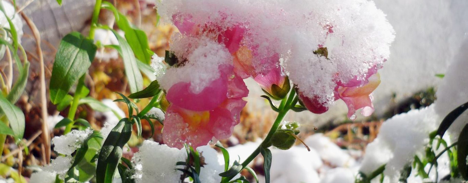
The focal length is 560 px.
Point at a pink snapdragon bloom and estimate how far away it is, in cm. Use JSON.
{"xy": [204, 112], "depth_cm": 19.3}
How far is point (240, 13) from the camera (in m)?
0.196
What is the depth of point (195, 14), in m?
0.195
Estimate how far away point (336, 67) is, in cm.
19.5
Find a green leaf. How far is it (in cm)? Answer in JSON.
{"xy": [70, 63], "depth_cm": 28.5}
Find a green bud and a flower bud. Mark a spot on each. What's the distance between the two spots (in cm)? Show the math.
Green bud: at (283, 139), depth ≈ 21.8 cm
Flower bud: at (274, 84), depth ≈ 20.8 cm
Difference in the image plane ≈ 2.2 cm
Depth difference = 21.8 - 20.8 = 1.0 cm
Straight-line distance = sqrt(difference in the image plane^2 + depth difference^2) = sqrt(2.2^2 + 1.0^2) = 2.4 cm
